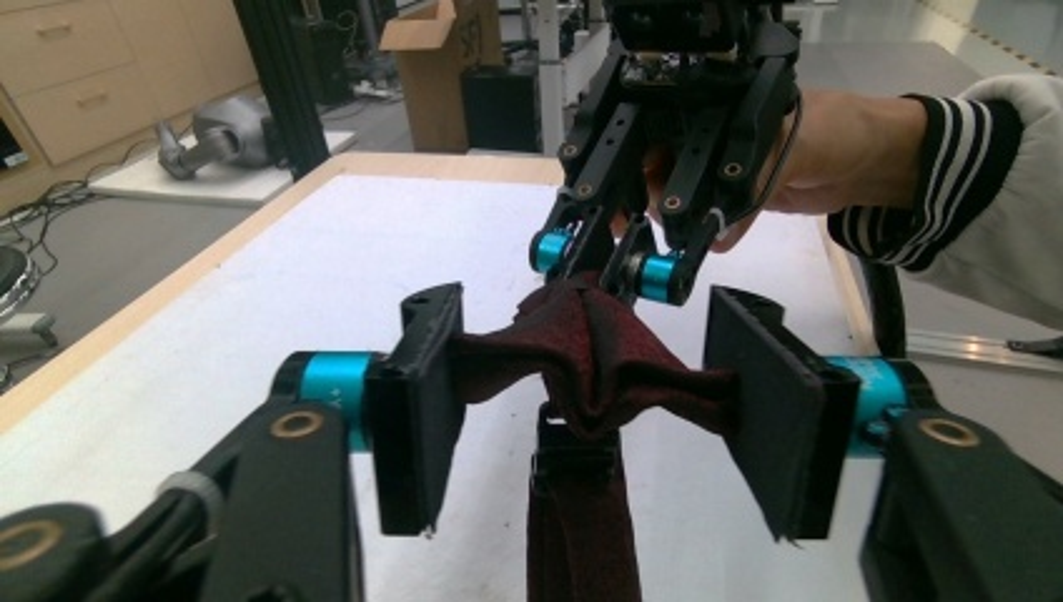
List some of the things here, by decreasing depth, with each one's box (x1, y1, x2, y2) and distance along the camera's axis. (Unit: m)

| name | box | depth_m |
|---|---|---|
| black box | [291, 18, 353, 105] | 2.982 |
| wooden drawer cabinet | [15, 65, 155, 163] | 2.299 |
| wooden drawer cabinet | [0, 0, 133, 98] | 2.203 |
| black box | [461, 65, 542, 153] | 2.071 |
| cardboard box | [381, 0, 504, 153] | 2.017 |

